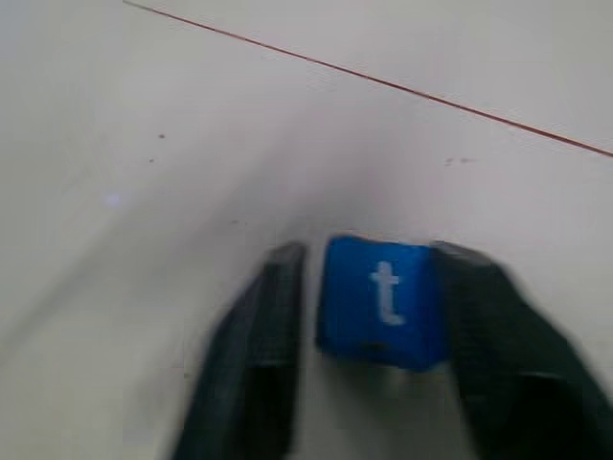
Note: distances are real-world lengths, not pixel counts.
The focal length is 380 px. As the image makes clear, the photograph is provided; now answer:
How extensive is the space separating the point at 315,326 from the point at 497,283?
0.045m

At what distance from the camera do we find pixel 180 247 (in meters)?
0.112

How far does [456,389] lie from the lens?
7.6cm

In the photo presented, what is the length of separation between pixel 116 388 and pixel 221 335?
0.043 meters

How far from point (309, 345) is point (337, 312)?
0.014 m

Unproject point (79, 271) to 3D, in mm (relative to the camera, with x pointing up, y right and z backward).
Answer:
(-12, -65, -110)

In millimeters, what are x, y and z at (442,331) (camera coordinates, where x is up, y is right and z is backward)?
(-24, 33, -88)

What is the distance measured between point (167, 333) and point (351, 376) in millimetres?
48

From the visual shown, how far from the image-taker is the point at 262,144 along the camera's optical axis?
0.443 feet

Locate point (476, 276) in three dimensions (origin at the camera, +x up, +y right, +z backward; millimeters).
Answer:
(-10, 36, -78)

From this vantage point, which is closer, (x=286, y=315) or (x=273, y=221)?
(x=286, y=315)

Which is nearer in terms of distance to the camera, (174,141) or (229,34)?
(174,141)

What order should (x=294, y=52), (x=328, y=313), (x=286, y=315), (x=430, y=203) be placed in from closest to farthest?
(x=286, y=315) → (x=328, y=313) → (x=430, y=203) → (x=294, y=52)

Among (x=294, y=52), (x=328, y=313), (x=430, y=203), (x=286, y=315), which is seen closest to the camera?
(x=286, y=315)

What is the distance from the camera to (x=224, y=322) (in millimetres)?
71

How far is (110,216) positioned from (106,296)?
2.8cm

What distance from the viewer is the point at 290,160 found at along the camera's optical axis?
0.425 ft

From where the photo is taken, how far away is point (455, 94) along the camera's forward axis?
5.64 inches

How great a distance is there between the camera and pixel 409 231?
115 millimetres

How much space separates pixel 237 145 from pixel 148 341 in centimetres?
7.2

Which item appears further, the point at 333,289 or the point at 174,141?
the point at 174,141

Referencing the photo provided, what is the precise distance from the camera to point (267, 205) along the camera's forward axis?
0.392ft

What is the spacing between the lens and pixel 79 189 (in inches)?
4.99
